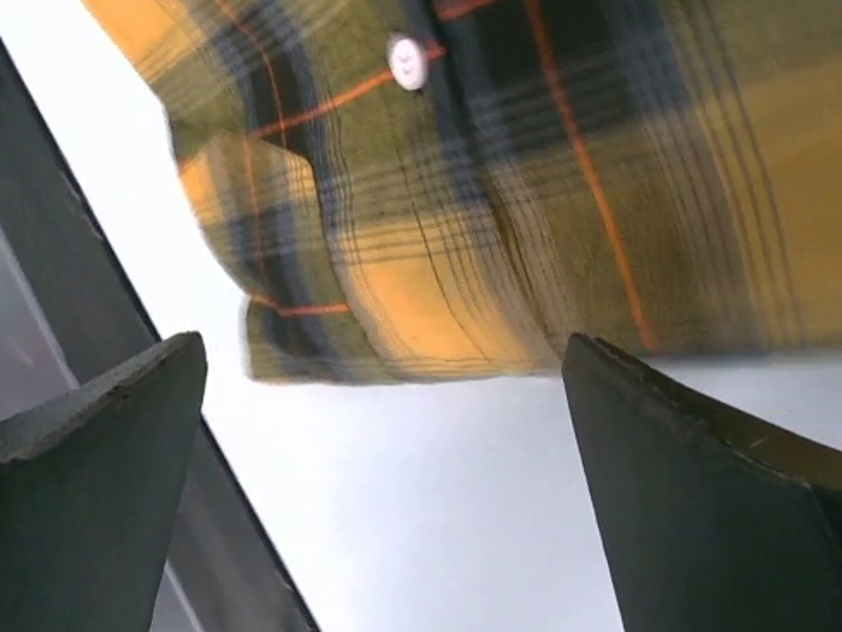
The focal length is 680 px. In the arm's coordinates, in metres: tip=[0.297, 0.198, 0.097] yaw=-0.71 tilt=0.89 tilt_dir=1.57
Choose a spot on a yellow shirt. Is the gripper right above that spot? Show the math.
Yellow shirt: pixel (555, 76)
Going straight down, the gripper lands at: (486, 300)
Gap right in the image ≈ 0.015 m
Gap up in the image ≈ 0.058 m
Image right, in the arm's axes = (cos(yaw), sin(yaw)) = (cos(-0.71), sin(-0.71)) = (0.758, -0.652)
Image up, in the arm's axes = (-sin(yaw), cos(yaw)) = (0.652, 0.758)
Move = gap right * image right + gap up * image up = 0.015 * (0.758, -0.652) + 0.058 * (0.652, 0.758) = (0.049, 0.034) m
Goal = tip + move = (0.297, 0.198) + (0.049, 0.034) = (0.346, 0.232) m
Distance to move = sqrt(0.049^2 + 0.034^2) = 0.060 m
Lined up (within 0.02 m)? 0.060 >= 0.02, so no
